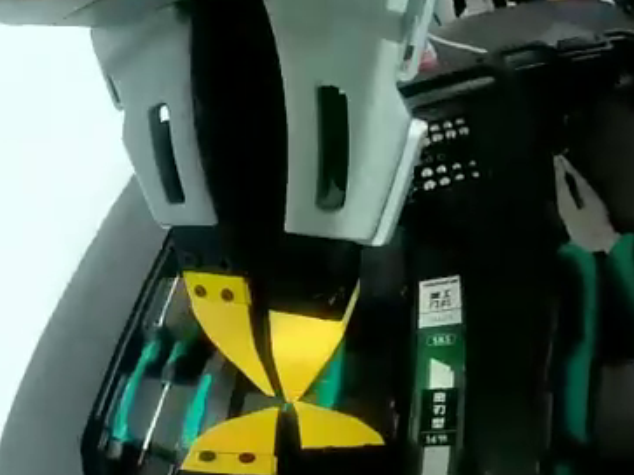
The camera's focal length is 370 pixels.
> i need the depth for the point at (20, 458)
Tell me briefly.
Roughly 0.208 meters.
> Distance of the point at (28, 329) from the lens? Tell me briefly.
Maybe 0.340 meters.
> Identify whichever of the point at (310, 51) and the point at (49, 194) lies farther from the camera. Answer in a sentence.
The point at (49, 194) sits farther back.
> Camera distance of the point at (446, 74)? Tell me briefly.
0.220 meters.
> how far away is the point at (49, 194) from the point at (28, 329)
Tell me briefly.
Approximately 0.180 meters.
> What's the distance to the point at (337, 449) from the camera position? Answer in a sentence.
I'd say 0.080 meters.
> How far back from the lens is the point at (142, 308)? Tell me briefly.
Looks like 0.221 meters.
